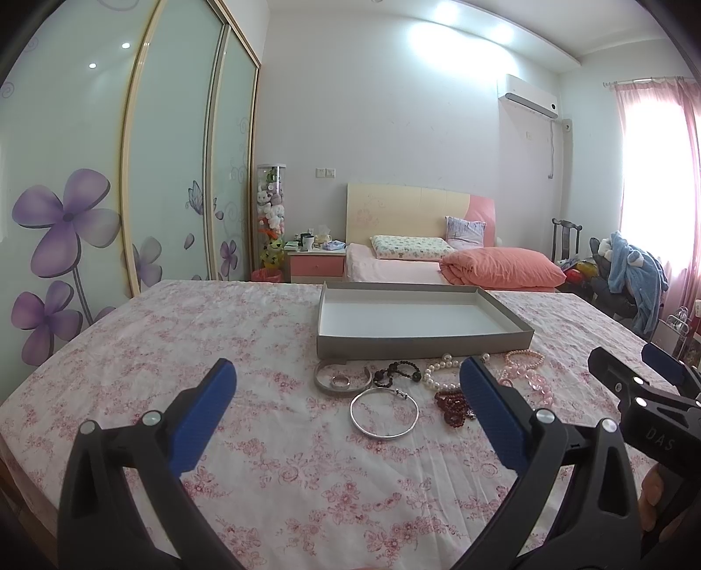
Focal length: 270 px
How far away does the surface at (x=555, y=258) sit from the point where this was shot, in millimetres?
2241
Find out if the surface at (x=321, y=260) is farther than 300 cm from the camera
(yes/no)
No.
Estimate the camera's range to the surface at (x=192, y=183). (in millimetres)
1274
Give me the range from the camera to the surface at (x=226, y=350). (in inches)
13.1
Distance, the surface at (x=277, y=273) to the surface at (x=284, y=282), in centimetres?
12.9
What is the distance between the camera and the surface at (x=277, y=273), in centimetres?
222.2
